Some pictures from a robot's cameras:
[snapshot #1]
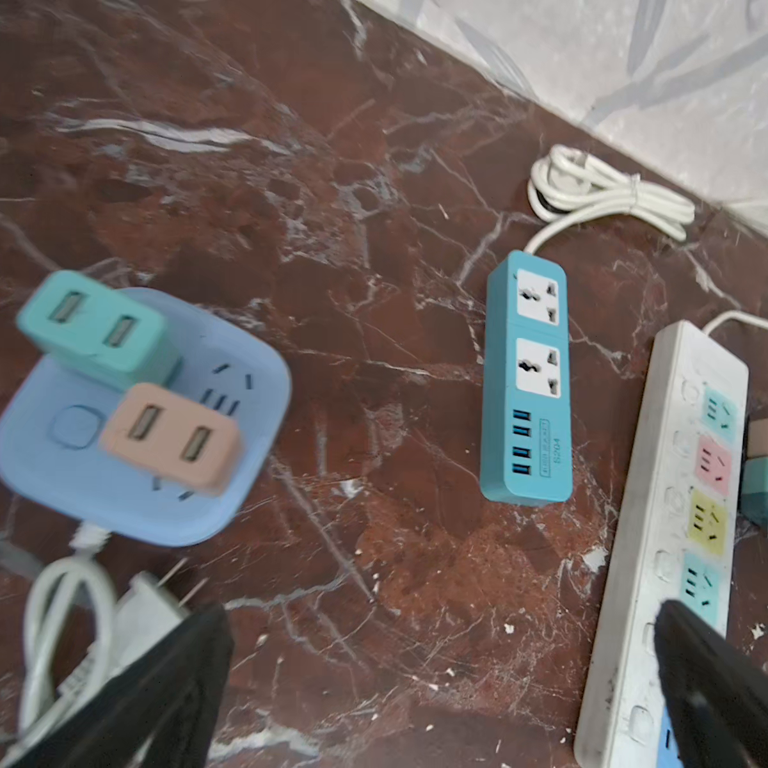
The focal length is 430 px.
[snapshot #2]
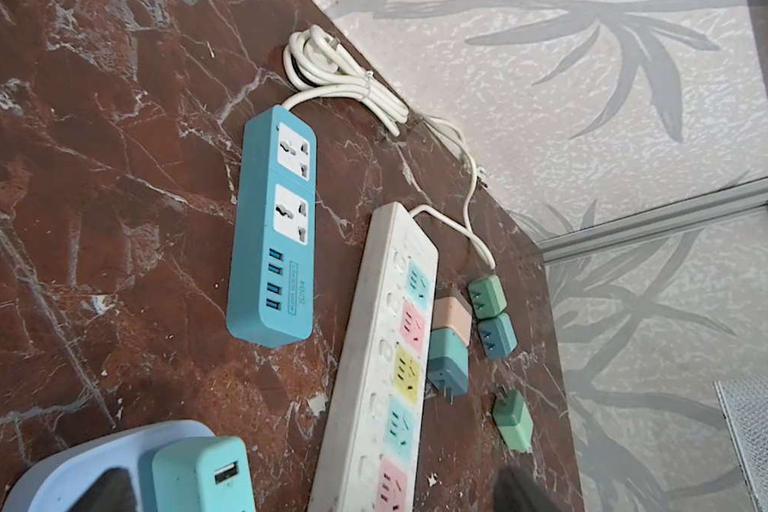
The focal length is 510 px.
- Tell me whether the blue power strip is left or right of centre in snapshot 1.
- Right
